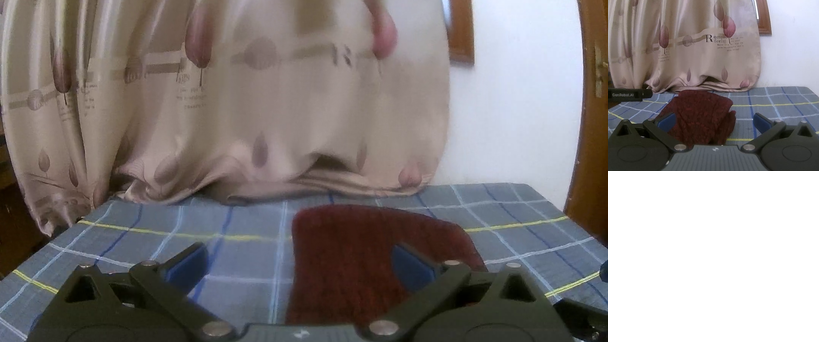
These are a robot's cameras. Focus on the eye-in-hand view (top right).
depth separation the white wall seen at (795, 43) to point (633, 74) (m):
0.272
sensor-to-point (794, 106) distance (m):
0.406
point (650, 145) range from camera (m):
0.053
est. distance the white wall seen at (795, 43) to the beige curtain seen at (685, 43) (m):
0.680
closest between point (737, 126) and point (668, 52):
point (737, 126)
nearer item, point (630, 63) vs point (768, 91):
point (768, 91)
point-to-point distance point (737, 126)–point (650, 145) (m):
0.337
